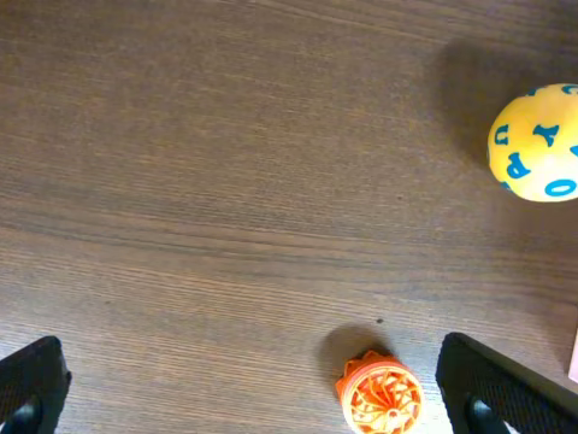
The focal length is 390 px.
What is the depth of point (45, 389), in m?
0.086
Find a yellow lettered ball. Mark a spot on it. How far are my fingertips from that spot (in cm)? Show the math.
Where the fingertips would meet: at (252, 356), depth ≈ 9.5 cm
Yellow lettered ball: at (559, 138), depth ≈ 20.0 cm
Ahead = object depth - fingertip depth = 20.0 - 9.5 = 10.5 cm
Right of the fingertips ≈ 15.7 cm
Down from the fingertips ≈ -7.5 cm
Total distance = √(ahead² + right² + down²) = √(10.5² + 15.7² + (-7.5)²) = 20.3 cm
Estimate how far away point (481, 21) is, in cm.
25.5
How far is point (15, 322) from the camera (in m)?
0.257
